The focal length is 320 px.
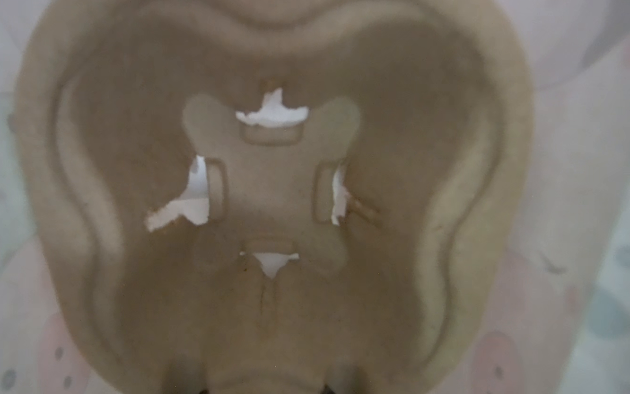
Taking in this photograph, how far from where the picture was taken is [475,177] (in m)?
0.08

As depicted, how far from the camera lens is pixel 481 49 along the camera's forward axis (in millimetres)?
71

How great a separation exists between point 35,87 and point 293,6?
0.06m

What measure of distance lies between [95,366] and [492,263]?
0.12 metres

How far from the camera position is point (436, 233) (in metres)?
0.09

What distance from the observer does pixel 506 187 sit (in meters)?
0.08

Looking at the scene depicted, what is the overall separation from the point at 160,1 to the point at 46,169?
4.3 cm

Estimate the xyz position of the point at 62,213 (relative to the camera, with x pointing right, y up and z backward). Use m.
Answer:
(-0.064, -0.004, -0.071)

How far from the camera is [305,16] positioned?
73mm

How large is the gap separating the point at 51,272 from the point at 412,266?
3.92 inches

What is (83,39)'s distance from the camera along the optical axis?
62 mm

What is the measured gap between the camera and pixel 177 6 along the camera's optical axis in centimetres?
6.7

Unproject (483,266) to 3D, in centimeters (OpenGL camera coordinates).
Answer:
(4.3, -1.7, -9.0)

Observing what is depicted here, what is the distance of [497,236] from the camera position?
0.283 ft
